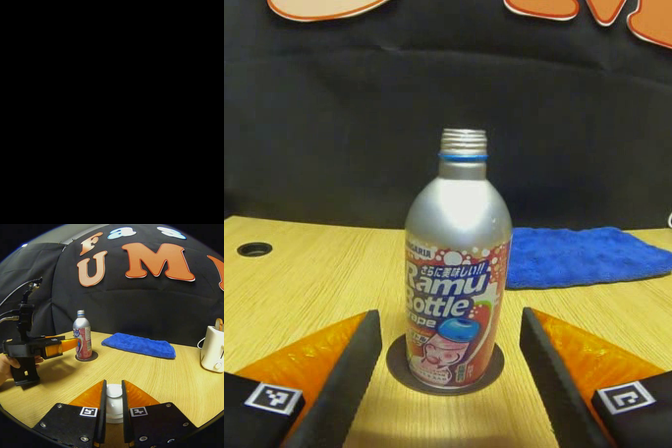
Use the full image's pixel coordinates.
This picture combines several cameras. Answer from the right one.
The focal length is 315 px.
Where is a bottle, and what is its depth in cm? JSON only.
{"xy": [456, 277], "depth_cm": 15.7}
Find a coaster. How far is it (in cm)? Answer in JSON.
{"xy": [402, 372], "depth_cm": 19.4}
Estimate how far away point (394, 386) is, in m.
0.18
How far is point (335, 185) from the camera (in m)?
0.50
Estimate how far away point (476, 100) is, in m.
0.46
